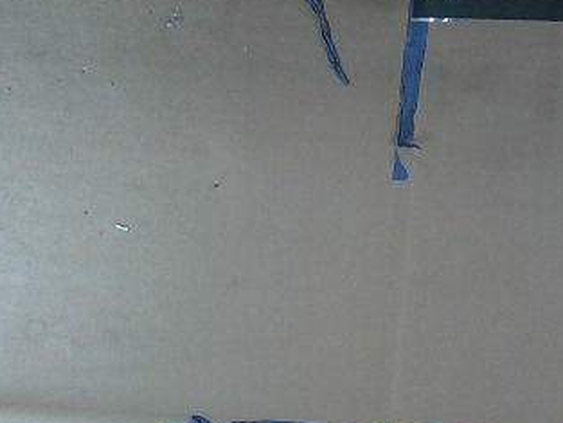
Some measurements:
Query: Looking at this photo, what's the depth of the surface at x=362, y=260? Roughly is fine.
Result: 43 centimeters.
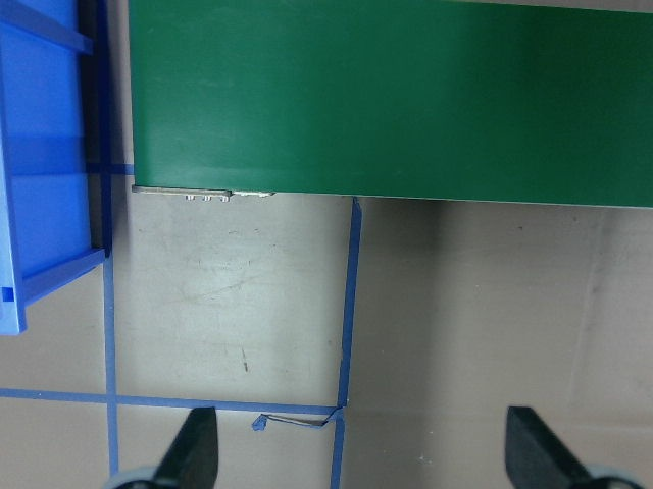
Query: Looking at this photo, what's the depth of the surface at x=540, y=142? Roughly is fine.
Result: 38 centimeters.
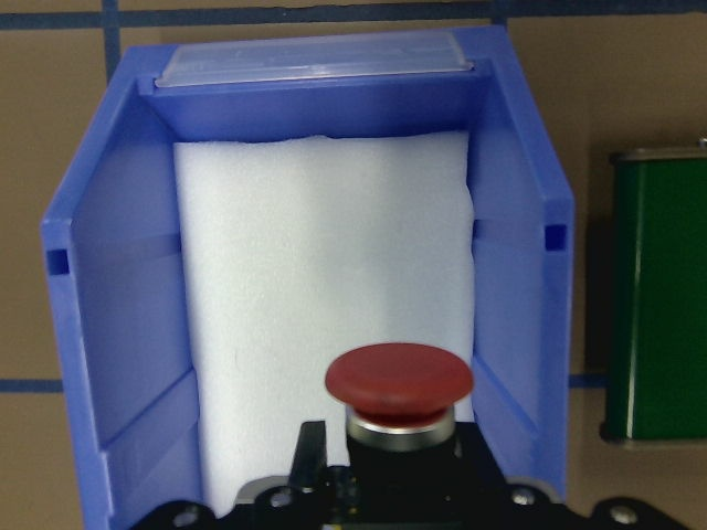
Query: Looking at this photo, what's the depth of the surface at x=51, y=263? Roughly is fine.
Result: 20 centimeters.
